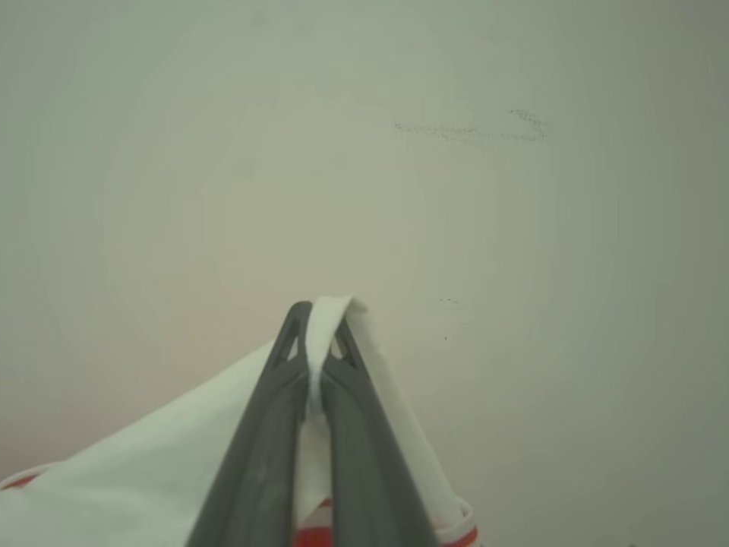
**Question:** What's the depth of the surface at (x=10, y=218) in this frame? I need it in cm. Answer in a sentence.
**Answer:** The estimated depth of the surface at (x=10, y=218) from the camera is 27.3 centimetres.

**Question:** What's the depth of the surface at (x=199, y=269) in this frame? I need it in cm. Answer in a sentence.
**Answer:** The estimated depth of the surface at (x=199, y=269) from the camera is 28.4 centimetres.

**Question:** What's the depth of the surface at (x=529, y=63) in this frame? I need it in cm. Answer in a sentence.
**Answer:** The estimated depth of the surface at (x=529, y=63) from the camera is 28.6 centimetres.

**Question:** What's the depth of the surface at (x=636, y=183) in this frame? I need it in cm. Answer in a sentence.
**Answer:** The estimated depth of the surface at (x=636, y=183) from the camera is 30.2 centimetres.

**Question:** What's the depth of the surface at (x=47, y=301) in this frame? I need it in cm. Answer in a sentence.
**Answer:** The estimated depth of the surface at (x=47, y=301) from the camera is 26.4 centimetres.

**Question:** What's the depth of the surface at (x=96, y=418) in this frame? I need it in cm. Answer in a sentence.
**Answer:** The estimated depth of the surface at (x=96, y=418) from the camera is 26.3 centimetres.

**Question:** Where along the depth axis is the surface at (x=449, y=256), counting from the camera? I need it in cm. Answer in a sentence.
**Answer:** The surface at (x=449, y=256) is at a depth of 30.8 centimetres.

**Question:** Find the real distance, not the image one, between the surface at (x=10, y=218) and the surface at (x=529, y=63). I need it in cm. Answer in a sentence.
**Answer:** The segment joining the surface at (x=10, y=218) and the surface at (x=529, y=63) has a length of 42.0 centimetres.

